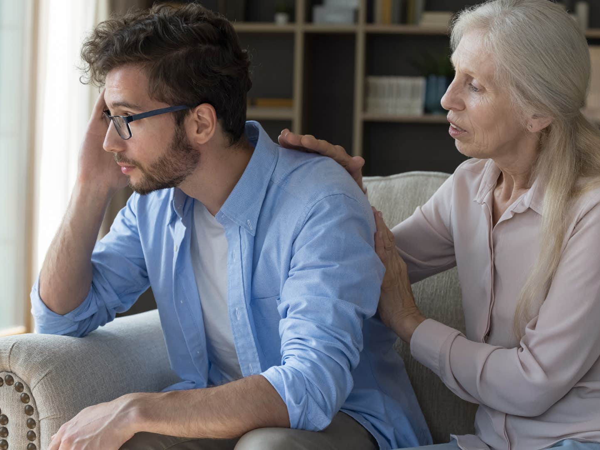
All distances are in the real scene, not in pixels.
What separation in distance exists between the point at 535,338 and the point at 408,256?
15.5 inches

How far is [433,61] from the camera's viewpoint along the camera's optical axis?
435 centimetres

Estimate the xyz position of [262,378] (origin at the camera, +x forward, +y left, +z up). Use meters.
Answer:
(1.14, 0.06, -0.23)

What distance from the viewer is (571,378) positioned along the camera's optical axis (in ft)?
3.94

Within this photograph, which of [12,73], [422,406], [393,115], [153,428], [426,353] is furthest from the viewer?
[393,115]

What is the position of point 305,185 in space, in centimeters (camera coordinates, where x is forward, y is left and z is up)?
(136, -1, 7)

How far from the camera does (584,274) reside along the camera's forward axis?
1182 millimetres

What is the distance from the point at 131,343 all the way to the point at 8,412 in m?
0.29

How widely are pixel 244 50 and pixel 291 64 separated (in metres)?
3.18

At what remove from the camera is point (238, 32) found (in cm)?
447

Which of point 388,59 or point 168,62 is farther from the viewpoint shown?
point 388,59

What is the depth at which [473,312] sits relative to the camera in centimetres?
142

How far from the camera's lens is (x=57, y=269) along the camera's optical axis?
4.78 ft

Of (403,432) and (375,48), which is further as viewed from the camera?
(375,48)

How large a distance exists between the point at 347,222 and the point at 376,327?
303 millimetres

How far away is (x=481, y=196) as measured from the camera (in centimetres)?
144

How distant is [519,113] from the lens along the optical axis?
1305 millimetres

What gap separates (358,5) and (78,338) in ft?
11.3

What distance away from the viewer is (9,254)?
3646 mm

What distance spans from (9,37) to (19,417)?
2.73 m

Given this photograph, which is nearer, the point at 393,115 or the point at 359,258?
the point at 359,258

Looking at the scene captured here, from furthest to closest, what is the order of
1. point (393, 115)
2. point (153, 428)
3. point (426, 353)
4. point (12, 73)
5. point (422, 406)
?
point (393, 115) → point (12, 73) → point (422, 406) → point (426, 353) → point (153, 428)

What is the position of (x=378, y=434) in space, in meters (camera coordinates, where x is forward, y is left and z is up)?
(1.38, -0.14, -0.38)
